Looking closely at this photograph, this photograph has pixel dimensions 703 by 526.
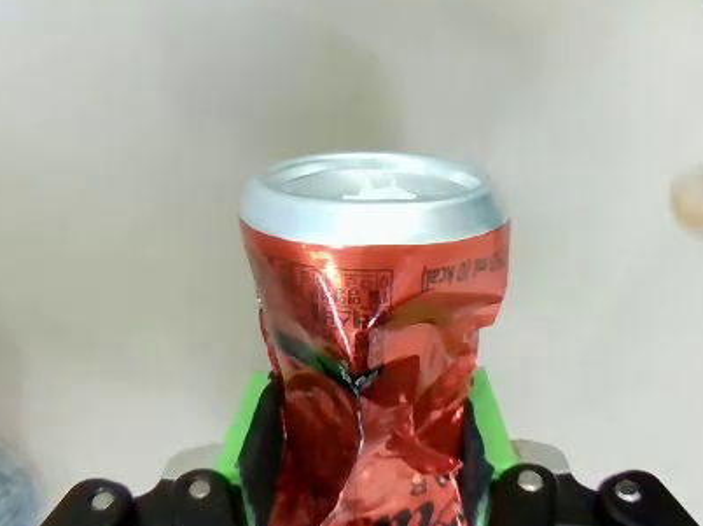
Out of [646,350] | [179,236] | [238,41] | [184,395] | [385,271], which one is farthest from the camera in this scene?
[646,350]

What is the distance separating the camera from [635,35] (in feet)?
0.584

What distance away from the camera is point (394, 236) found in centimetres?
10.7

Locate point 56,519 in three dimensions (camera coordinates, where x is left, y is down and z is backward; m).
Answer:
(0.051, 0.045, -0.096)

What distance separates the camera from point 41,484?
0.218 m

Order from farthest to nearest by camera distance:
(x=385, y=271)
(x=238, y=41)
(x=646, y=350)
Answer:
(x=646, y=350) → (x=238, y=41) → (x=385, y=271)

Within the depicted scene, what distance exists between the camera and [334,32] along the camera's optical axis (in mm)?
167

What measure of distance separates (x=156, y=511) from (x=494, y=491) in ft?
0.200

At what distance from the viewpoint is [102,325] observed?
0.195m

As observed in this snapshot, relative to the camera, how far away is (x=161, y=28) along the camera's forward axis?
159mm

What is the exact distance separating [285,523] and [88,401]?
10.7 centimetres

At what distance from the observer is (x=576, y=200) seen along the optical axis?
19.9 centimetres

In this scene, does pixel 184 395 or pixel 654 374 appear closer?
pixel 184 395

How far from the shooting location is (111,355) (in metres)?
0.199

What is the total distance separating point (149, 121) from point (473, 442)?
0.121 m

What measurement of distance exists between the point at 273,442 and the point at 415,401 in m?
0.033

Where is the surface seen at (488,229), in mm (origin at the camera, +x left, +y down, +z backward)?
(-25, -6, -115)

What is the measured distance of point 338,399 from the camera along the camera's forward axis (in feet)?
0.391

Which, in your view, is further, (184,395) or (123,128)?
(184,395)

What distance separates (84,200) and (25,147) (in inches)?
0.95

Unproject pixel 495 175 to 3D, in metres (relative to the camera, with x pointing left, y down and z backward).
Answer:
(-0.045, -0.027, -0.191)

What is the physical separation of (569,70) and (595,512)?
132 mm

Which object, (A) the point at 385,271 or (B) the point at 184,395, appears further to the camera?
(B) the point at 184,395
